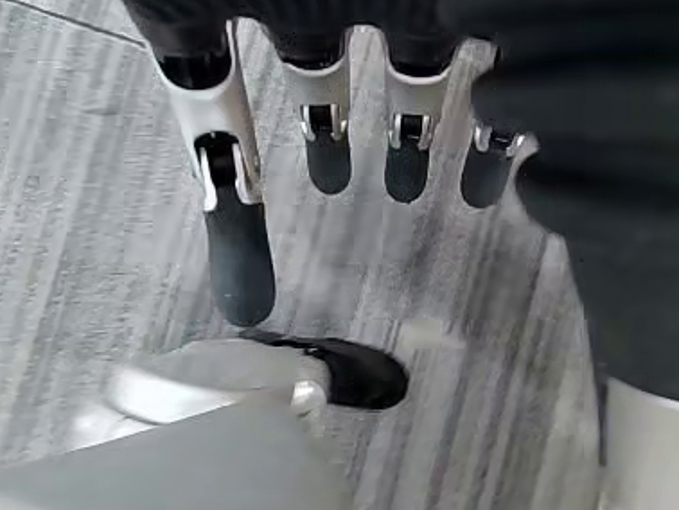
the surface at (539, 494) distance from viewpoint (inches): 23.2
the surface at (518, 478) vs the surface at (527, 61) nearer: surface at (527, 61)
range to the surface at (403, 65) (inches): 5.9
camera range to the surface at (473, 433) (inches): 23.1
camera depth of the surface at (627, 277) (inches): 2.2
